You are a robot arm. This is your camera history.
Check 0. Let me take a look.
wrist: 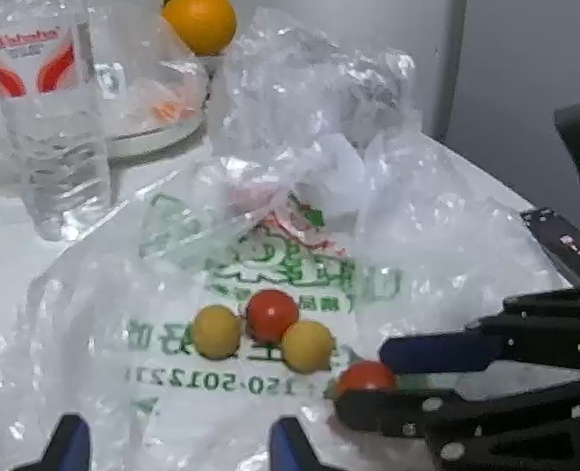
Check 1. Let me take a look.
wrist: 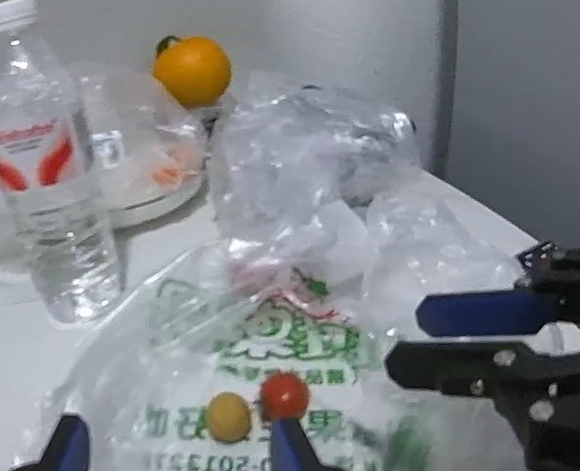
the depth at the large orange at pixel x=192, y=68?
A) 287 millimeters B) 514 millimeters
B

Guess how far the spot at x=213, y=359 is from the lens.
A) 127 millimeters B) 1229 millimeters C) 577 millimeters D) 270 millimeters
D

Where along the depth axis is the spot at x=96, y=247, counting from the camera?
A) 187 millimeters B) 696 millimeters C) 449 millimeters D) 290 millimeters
D

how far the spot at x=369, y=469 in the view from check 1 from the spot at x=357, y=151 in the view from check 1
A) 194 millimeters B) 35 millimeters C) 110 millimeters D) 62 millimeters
A

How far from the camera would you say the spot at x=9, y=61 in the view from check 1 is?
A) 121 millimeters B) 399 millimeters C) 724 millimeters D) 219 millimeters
D

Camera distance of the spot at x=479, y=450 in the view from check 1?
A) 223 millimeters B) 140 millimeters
A

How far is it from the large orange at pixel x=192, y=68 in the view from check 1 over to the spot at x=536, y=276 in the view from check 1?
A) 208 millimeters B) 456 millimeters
B

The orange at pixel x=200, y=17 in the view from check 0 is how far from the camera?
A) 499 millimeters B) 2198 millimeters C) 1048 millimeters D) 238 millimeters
A

